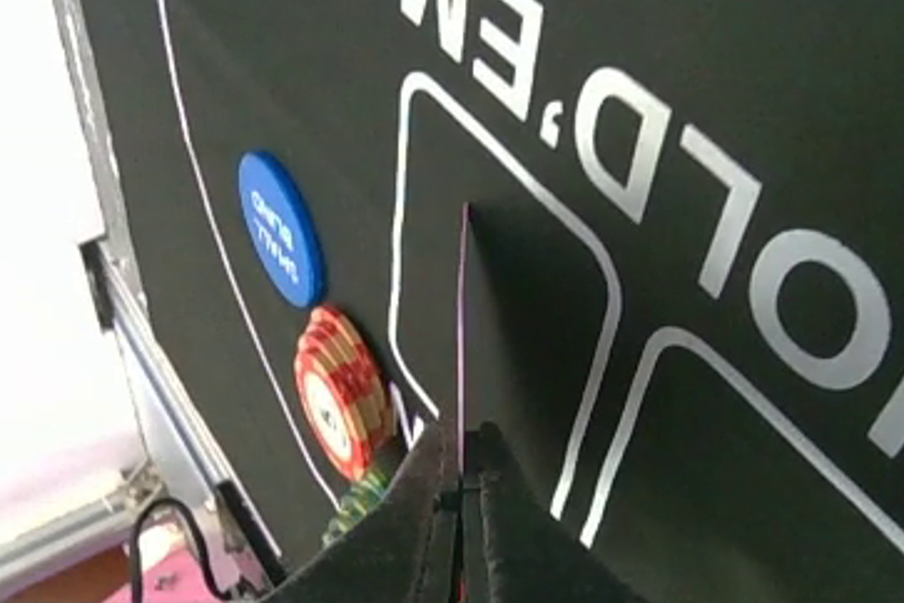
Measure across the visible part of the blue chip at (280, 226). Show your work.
True span ≈ 5.0 cm
Edge pixels: (251, 153), (313, 308)
Span in pixels = √((313 - 251)² + (308 - 153)²) = 167 px
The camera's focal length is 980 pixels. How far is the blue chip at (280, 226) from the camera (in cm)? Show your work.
Depth = focal length · true span / span in pixels = 980 · 5.0 / 167 = 29.3 cm
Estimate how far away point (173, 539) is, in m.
0.859
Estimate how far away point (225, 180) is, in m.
0.339
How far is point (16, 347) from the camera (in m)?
0.704
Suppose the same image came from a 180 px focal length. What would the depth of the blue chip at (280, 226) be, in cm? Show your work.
Depth = focal length · true span / span in pixels = 180 · 5.0 / 167 = 5.4 cm
